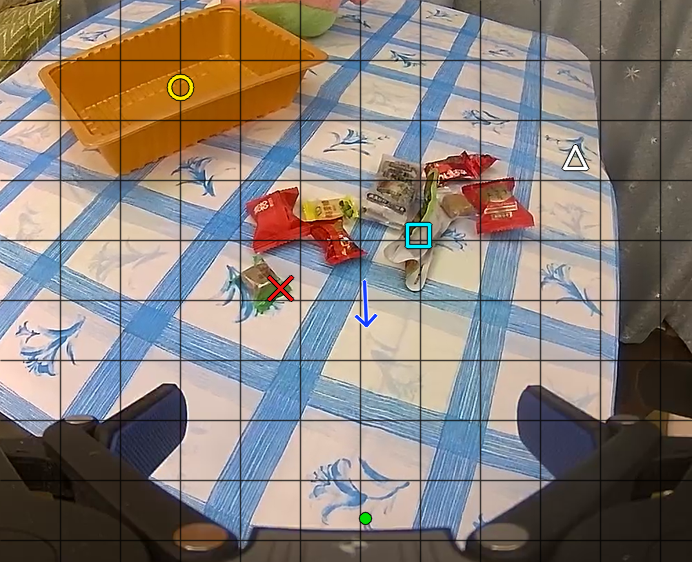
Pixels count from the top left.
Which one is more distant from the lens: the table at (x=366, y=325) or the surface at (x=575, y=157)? surface at (x=575, y=157)
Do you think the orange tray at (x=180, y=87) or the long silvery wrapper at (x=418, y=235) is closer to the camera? long silvery wrapper
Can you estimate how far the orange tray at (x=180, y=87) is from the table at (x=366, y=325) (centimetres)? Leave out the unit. 39.9
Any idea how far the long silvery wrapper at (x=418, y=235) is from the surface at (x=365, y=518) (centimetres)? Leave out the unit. 22.3
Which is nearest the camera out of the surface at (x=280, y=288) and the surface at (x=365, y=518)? surface at (x=365, y=518)
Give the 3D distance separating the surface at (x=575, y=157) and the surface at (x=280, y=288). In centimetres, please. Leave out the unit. 37.8
